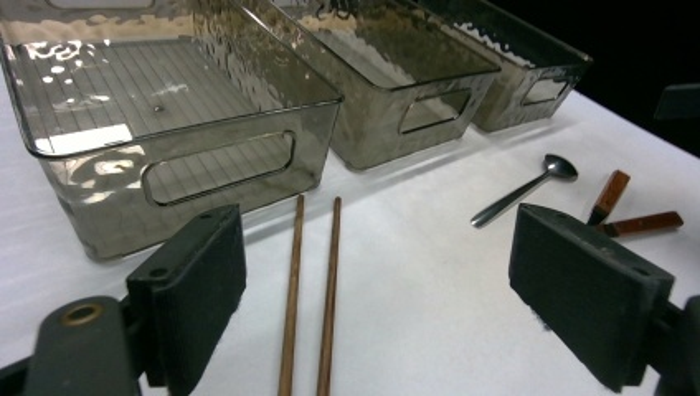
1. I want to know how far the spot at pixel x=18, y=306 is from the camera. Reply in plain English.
6.6 in.
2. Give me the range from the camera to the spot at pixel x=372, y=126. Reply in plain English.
10.2 in or so.
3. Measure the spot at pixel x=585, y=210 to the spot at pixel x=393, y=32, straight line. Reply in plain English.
Close to 10.9 in.
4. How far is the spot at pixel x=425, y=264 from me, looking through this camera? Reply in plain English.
9.5 in from the camera.
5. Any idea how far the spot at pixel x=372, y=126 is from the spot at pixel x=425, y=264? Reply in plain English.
Estimated: 4.1 in.
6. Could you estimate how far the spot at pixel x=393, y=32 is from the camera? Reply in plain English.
Estimated at 16.3 in.
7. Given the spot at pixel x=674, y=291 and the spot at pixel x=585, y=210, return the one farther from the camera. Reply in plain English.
The spot at pixel x=585, y=210, I'd say.
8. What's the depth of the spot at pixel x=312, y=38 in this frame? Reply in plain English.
It's 10.8 in away.
